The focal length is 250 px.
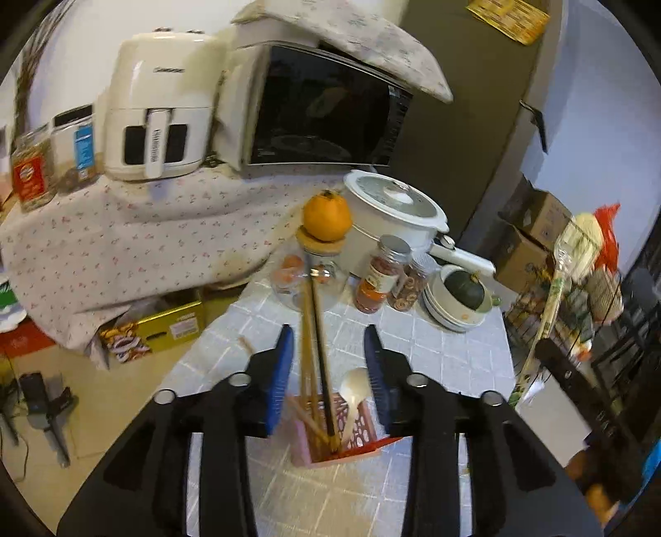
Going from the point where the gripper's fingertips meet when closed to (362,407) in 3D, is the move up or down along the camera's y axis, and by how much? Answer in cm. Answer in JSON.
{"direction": "down", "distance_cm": 10.7}

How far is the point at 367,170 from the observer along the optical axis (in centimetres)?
68.3

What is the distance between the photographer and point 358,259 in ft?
1.68

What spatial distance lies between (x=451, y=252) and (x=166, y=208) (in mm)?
623

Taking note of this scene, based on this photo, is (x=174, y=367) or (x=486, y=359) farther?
(x=486, y=359)

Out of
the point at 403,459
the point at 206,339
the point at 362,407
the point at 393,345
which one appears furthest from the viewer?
the point at 393,345

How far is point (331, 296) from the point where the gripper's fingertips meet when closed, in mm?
360

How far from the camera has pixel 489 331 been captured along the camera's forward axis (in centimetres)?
52.7

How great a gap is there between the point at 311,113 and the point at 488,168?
549mm

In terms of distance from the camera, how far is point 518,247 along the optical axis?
1141 mm

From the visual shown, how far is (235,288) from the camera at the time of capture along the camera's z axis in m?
0.65

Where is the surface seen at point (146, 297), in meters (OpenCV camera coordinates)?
(-0.406, 0.060, 0.455)

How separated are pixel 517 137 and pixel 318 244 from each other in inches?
26.40

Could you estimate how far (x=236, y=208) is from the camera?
526mm

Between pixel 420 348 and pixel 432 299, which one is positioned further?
pixel 432 299

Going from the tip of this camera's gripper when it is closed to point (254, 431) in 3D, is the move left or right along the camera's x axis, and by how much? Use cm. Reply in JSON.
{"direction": "left", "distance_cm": 2.3}

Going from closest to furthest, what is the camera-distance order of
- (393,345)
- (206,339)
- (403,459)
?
(403,459)
(206,339)
(393,345)

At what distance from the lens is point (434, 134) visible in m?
0.71

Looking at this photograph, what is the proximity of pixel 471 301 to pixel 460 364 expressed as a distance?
13.0 cm

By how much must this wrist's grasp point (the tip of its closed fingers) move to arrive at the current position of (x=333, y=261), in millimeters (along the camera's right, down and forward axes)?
(6, -49, 289)

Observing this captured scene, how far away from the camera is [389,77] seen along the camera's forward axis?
0.47 metres

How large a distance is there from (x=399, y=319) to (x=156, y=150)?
53.8cm

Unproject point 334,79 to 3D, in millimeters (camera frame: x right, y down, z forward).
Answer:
(7, -380, 404)

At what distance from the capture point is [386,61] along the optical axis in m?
0.42

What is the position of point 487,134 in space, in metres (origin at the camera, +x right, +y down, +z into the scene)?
(0.477, -0.412, 0.581)

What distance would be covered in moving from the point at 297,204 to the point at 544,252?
4.686 feet

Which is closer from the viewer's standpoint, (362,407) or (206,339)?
(362,407)
